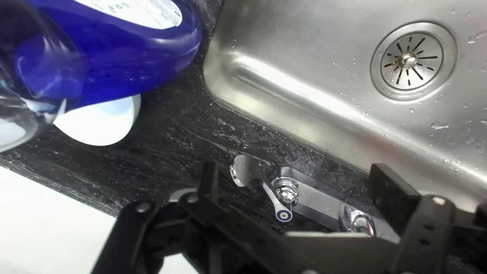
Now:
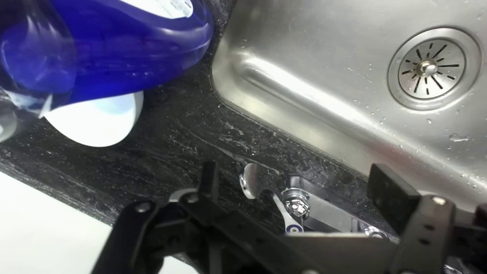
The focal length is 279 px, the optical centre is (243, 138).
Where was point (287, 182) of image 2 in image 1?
[278, 172]
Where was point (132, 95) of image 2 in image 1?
[130, 97]
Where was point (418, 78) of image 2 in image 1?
[400, 70]
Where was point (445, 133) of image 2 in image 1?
[427, 121]
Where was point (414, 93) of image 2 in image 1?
[396, 84]
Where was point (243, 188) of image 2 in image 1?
[233, 177]
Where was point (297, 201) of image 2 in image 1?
[286, 189]
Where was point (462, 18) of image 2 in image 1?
[438, 12]
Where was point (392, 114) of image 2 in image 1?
[377, 105]
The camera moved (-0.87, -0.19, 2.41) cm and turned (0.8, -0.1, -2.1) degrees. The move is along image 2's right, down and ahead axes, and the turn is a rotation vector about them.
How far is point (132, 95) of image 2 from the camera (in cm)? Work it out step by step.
Same point in image 1: (130, 97)
Lens distortion: small
Corrected for the turn = (130, 97) rotated by (-0.8, 0.1, 2.1) degrees = (132, 97)
Shift in y = 97 - 95 = 2 px, too small to triangulate
Depth ≈ 26.4 cm
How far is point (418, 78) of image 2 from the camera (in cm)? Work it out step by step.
Same point in image 1: (400, 70)
Lens distortion: small
Corrected for the turn = (400, 70) rotated by (-0.8, 0.1, 2.1) degrees = (402, 80)
Shift in x = 402 - 418 = -16 px
Pixels from centre = 402 - 243 = 159 px
Depth = (focal length * move right - pixels from centre * move ahead) / shift = (279 * (-0.87) - 159 * 2.41) / (-16) = (-242.73 - 383.19) / (-16) = -625.92 / (-16) = 39.1 cm
